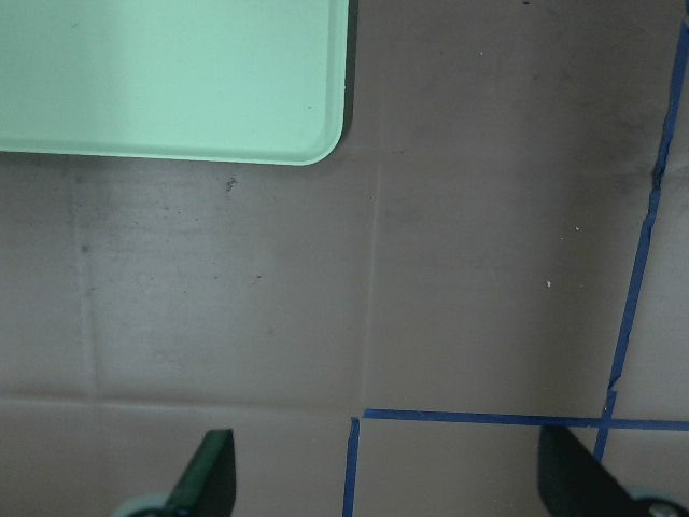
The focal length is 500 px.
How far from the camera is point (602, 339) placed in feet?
1.46

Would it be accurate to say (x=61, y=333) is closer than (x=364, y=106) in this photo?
No

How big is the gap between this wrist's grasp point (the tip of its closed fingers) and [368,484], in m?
0.36

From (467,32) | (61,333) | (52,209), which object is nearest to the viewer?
(467,32)

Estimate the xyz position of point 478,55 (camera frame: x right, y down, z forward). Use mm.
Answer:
(102, -157, 383)

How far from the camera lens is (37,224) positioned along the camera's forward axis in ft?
1.37

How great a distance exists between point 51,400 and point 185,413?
0.12 metres

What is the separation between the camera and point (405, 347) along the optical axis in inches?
17.57

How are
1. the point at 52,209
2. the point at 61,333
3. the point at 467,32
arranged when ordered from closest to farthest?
the point at 467,32
the point at 52,209
the point at 61,333

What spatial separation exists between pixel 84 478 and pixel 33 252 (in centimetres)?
22.6

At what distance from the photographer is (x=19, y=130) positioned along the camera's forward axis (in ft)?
1.30

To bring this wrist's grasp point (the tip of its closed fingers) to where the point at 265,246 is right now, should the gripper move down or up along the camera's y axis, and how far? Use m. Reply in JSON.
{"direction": "up", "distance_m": 0.070}

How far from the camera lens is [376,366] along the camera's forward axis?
1.479ft

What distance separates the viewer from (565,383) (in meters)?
0.46

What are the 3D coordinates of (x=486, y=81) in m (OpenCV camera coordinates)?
(0.109, -0.139, 0.388)

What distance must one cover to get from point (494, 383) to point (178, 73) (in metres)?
0.38

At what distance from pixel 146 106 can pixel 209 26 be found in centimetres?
7.8

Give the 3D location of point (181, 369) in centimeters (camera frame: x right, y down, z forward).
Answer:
(-14.9, 9.9, 45.2)

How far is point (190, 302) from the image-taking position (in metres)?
0.43

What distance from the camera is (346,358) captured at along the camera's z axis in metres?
0.45

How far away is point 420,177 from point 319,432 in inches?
9.92

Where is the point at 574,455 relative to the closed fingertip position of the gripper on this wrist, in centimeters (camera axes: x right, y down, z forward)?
(4.5, -0.9, -3.5)

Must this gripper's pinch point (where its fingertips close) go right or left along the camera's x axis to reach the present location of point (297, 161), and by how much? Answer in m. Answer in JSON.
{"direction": "left", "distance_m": 0.051}

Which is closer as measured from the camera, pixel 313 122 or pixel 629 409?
pixel 313 122

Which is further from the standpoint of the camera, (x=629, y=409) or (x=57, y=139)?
(x=629, y=409)

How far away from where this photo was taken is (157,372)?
45.2 centimetres

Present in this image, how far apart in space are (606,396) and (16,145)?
55.2cm
